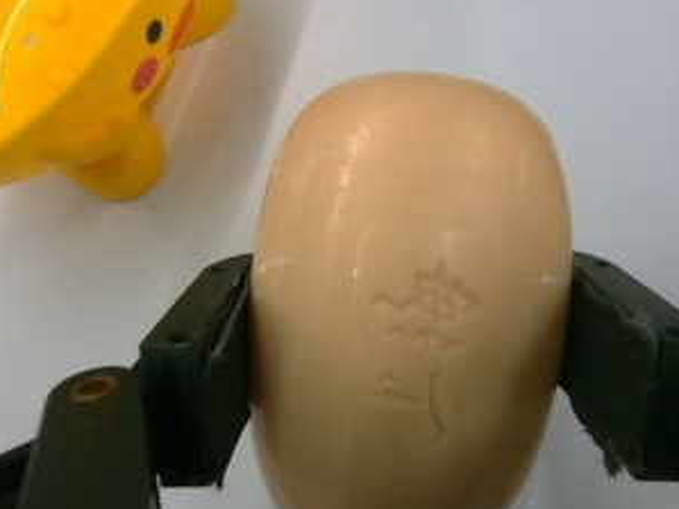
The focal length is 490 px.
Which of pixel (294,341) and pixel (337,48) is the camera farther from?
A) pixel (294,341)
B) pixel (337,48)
B
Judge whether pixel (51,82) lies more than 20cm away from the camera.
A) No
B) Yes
A
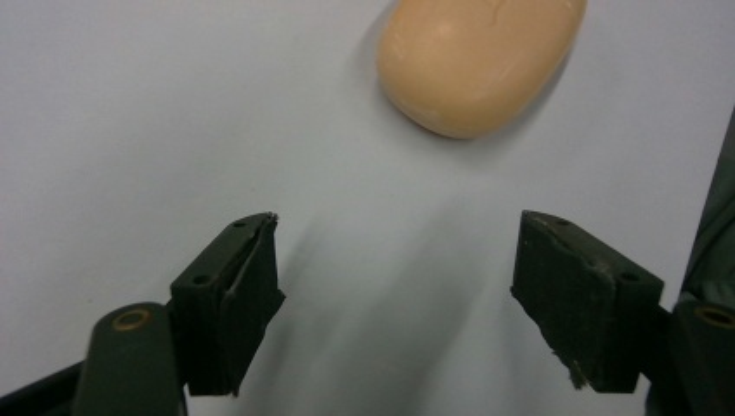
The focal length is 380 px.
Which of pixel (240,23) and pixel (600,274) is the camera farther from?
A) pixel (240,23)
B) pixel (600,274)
A
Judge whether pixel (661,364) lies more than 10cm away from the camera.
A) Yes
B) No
B
